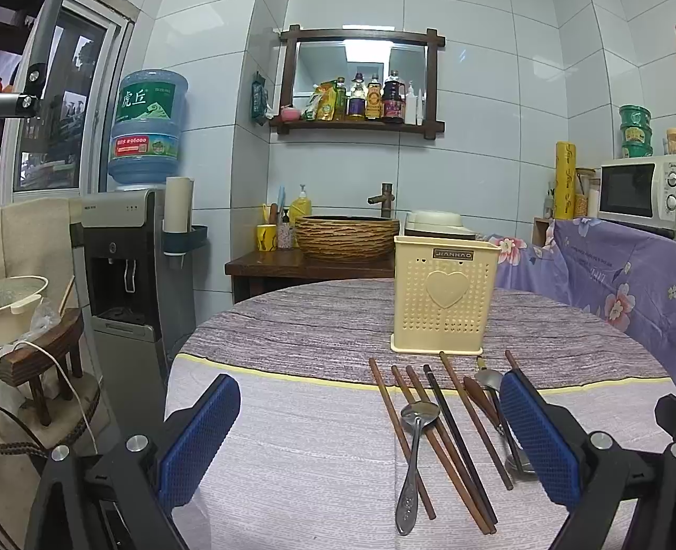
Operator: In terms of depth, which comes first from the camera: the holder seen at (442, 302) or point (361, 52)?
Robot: Should be the holder seen at (442, 302).
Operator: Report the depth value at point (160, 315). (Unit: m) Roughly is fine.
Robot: Roughly 0.92 m from the viewpoint.
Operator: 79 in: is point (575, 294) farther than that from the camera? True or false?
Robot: false
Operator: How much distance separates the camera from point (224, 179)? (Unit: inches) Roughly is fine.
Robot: Looks like 42 in.
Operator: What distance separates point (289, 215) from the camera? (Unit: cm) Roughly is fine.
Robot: The depth is 139 cm.
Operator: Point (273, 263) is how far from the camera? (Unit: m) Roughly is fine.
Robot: Depth: 1.06 m.
